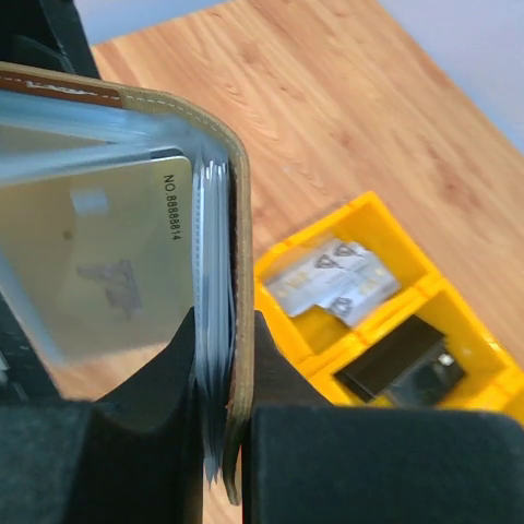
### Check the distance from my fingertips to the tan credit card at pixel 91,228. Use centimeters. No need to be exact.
Estimated at 5 cm.

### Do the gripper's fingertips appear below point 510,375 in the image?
No.

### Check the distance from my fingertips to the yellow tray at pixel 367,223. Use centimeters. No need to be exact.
Estimated at 41 cm.

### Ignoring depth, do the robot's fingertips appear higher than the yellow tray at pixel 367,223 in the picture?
No.

